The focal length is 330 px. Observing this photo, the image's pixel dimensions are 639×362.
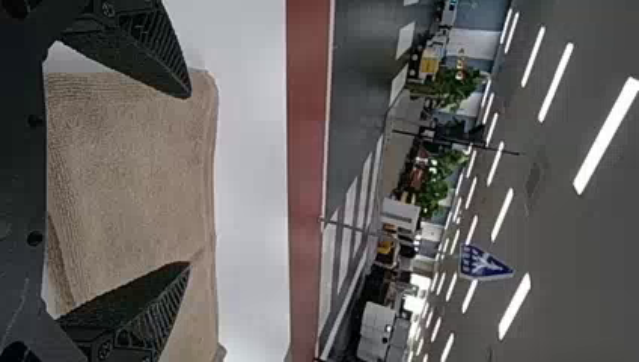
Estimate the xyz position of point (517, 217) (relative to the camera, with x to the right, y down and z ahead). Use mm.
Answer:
(3422, 663, 5603)

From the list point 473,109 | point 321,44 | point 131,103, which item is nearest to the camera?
point 131,103

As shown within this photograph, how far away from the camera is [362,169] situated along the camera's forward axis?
217.01 inches

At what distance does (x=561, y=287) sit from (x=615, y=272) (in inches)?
36.92

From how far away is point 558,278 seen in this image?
145.09 inches

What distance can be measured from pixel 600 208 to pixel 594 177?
0.438 m

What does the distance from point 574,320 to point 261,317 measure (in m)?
3.770

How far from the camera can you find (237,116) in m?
0.432

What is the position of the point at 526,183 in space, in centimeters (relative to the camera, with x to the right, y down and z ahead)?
(356.0, 6.3, 557.2)

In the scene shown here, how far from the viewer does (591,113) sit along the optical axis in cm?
381.9

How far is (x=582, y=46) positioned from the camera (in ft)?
15.041

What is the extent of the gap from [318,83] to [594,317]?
321.6 centimetres

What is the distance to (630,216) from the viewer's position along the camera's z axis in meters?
2.691

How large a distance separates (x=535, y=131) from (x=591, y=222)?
10.040 feet

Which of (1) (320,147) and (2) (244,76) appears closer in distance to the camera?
(2) (244,76)

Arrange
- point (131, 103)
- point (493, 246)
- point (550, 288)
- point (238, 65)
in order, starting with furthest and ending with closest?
point (493, 246) → point (550, 288) → point (238, 65) → point (131, 103)

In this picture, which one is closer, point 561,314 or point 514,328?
point 561,314

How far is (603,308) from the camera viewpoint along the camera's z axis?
9.085 feet

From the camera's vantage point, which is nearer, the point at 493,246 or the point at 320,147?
the point at 320,147

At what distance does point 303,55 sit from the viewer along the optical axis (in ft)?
8.364

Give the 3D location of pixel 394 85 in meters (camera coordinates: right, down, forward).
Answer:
(1.513, -1.919, 6.628)

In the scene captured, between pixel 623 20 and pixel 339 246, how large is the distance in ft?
14.503

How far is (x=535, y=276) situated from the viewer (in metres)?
4.297
